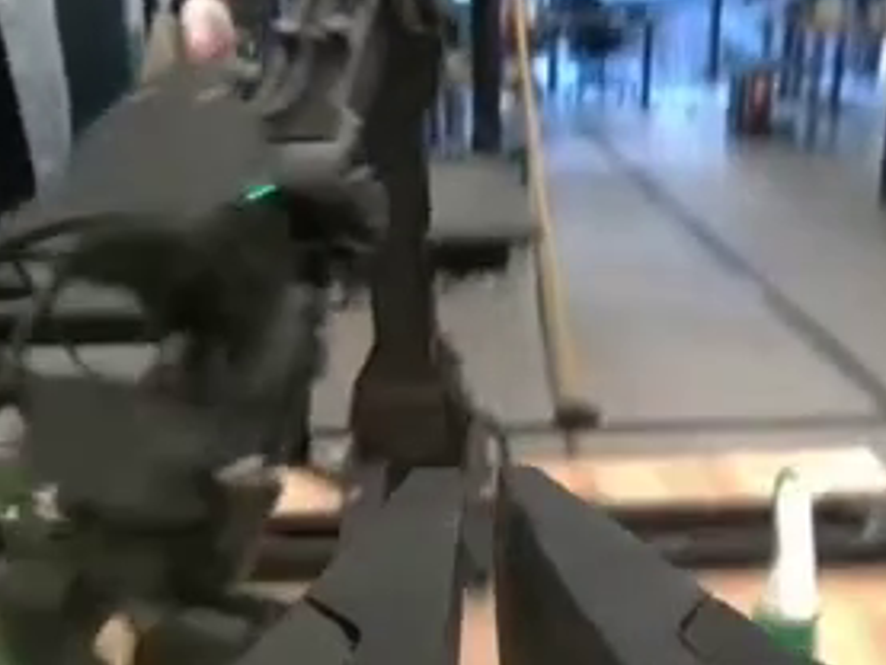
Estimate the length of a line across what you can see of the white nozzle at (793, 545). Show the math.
Real size ≈ 7.2 cm
Opposite edges: (793, 474), (793, 618)
Size in the image = 618 − 474 = 144 px
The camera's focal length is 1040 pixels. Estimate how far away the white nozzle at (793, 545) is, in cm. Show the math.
Distance = focal length × real size / size in the image = 1040 × 7.2 / 144 = 52.0 cm
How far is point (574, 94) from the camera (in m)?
6.106
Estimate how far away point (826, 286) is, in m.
3.962
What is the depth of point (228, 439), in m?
0.345
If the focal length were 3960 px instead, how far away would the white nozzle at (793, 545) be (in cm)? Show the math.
Distance = focal length × real size / size in the image = 3960 × 7.2 / 144 = 198.0 cm
